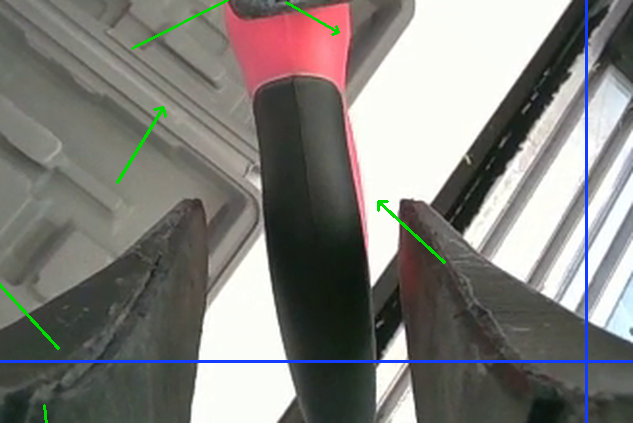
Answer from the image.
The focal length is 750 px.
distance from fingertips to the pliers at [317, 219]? 1.0 in.
